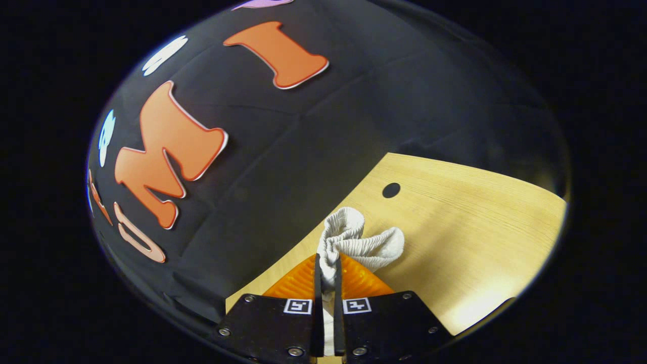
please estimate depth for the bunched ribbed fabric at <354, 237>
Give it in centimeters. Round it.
16 centimeters from the camera.
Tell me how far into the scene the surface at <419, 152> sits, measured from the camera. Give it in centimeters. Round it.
That's 51 centimeters.
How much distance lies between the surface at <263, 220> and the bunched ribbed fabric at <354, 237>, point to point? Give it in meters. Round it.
Somewhere around 0.36 meters.
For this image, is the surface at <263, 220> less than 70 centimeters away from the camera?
Yes.
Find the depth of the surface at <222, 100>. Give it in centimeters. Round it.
Looks like 27 centimeters.
